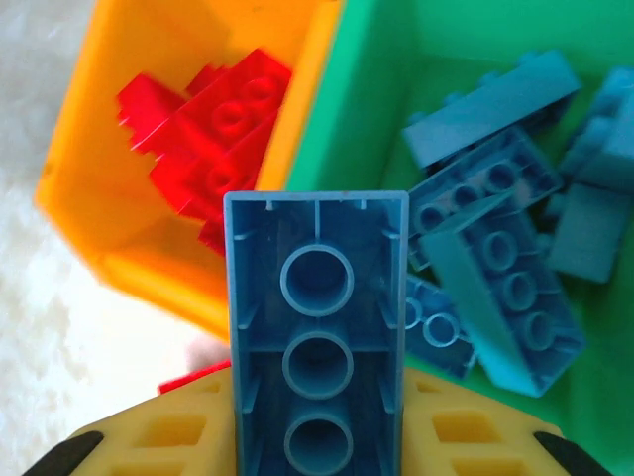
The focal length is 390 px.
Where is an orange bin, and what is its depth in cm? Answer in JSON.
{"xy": [97, 195], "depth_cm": 19.1}
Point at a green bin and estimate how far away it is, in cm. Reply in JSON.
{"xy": [403, 54], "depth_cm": 16.8}
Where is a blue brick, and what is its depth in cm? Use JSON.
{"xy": [437, 339], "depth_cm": 15.7}
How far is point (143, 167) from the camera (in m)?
0.209
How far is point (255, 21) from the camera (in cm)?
21.7
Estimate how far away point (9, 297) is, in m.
0.293
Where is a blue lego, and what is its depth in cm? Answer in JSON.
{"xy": [318, 260], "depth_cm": 7.8}
